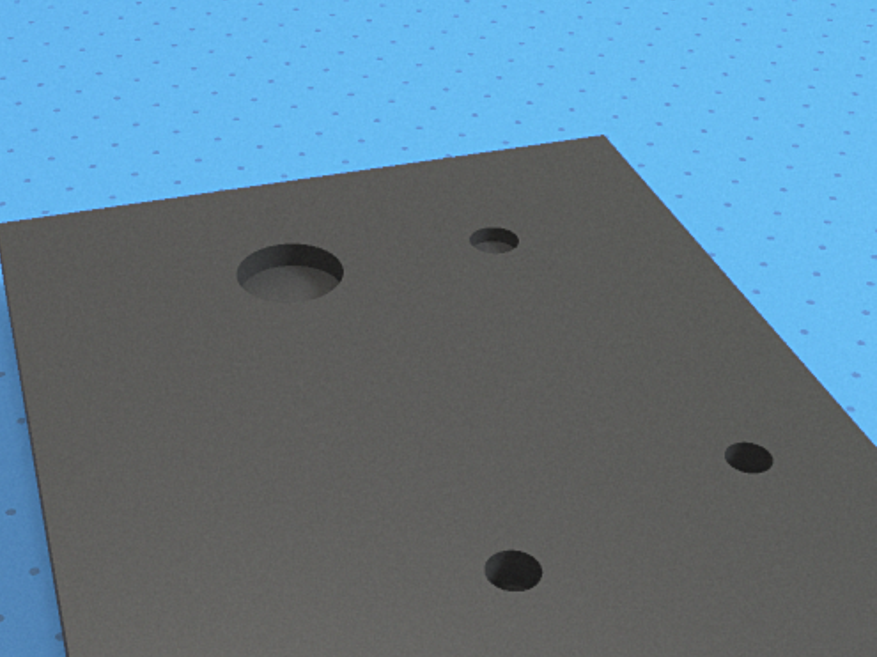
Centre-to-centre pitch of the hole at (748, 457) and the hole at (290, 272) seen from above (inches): 4
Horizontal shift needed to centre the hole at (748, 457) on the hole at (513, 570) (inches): 2
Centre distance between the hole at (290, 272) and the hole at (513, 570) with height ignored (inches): 4
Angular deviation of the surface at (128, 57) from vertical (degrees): 90
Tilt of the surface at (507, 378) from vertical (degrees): 90
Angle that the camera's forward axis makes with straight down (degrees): 54
